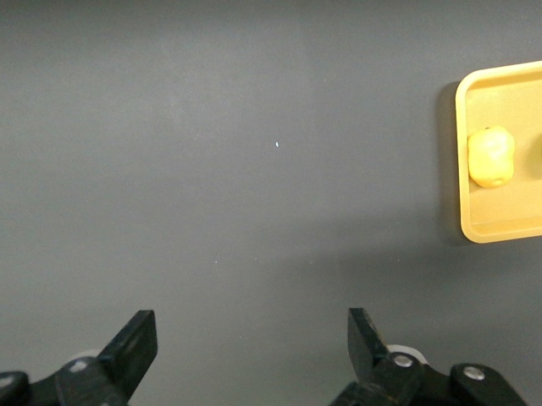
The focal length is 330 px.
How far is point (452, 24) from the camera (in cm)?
48.6
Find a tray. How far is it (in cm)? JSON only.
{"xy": [497, 96], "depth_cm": 50.1}
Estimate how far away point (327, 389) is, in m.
0.60
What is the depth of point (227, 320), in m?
0.57
